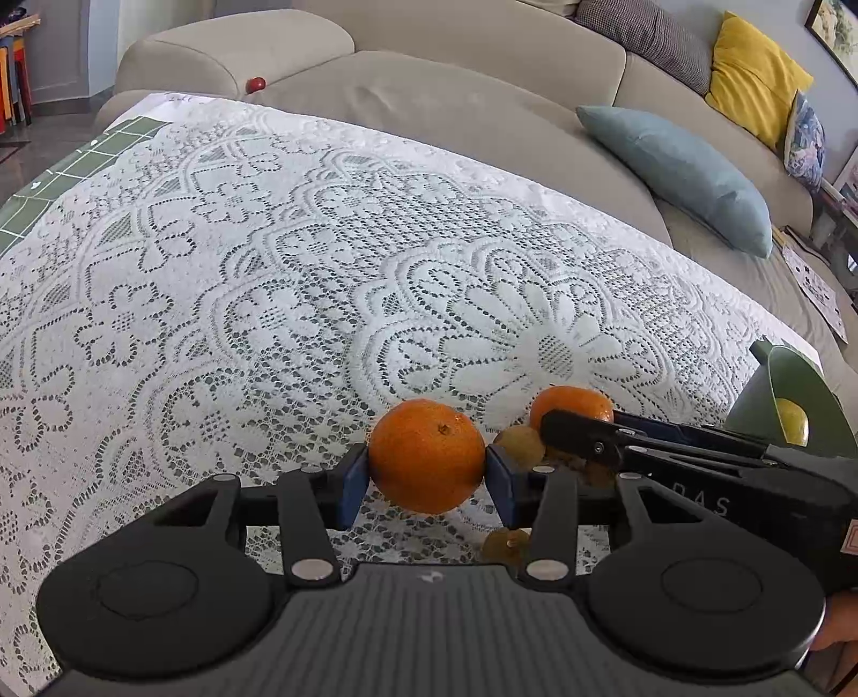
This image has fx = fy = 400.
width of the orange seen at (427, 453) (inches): 1.7
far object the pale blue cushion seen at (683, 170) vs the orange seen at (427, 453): pale blue cushion
